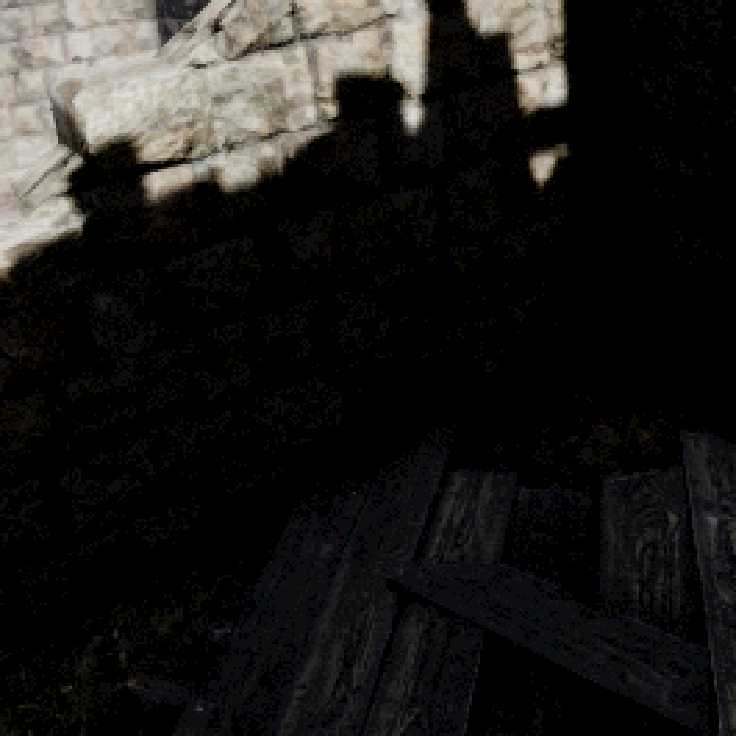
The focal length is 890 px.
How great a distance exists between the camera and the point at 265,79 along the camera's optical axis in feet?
14.8

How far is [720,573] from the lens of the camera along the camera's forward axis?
4.42 metres

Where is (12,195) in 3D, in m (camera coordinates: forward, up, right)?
(4.49, 0.91, -1.91)

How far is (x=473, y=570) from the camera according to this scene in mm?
4565

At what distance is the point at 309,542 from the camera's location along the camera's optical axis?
5.02m

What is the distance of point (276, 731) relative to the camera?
3.97 m

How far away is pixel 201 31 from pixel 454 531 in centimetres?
291

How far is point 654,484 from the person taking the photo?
5043mm

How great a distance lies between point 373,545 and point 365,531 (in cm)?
13

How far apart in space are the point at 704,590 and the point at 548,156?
259 cm

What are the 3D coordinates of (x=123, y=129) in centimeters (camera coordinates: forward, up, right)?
(416, 118, -120)

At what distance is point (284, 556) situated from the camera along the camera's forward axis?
195 inches

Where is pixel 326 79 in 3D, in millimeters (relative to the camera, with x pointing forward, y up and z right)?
(4698, 1574, -214)

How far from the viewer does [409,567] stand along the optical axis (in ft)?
15.2

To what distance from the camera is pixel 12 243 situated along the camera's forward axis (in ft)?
13.4
